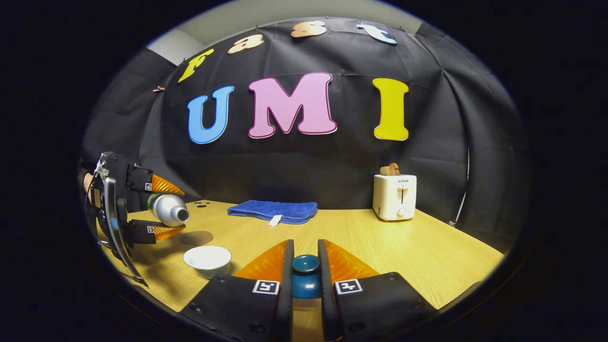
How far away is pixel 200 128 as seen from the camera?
2.148 feet

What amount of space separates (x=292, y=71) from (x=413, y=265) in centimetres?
84.2

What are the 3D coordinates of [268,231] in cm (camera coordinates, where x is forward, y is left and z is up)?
(43.3, 11.3, -19.5)

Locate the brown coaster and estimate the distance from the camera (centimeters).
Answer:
(197,237), 31.6 centimeters

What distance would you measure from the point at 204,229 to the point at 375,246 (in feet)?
1.633

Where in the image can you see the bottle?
(167, 209)

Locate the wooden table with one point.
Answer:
(428, 256)

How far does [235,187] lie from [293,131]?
43.6 centimetres

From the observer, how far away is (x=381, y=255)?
0.811 ft

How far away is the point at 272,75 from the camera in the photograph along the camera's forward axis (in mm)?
549

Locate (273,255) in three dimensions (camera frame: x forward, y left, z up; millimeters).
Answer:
(105, 25, -73)

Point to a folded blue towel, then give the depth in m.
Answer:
[272, 211], 0.580 m

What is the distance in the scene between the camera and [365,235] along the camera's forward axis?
36.2 centimetres

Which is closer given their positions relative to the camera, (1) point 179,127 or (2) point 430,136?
(2) point 430,136

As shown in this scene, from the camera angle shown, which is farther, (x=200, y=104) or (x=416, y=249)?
(x=200, y=104)

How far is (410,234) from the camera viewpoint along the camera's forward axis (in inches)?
12.17

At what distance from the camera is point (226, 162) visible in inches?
27.27

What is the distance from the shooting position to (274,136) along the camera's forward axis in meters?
0.625

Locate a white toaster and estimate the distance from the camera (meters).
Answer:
(395, 197), 0.407 meters

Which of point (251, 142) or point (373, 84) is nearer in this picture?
point (373, 84)

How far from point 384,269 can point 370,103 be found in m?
0.622

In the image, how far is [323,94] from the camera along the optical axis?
0.539m

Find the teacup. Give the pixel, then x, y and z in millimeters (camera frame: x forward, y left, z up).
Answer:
[208,260], at (166, 151, -151)
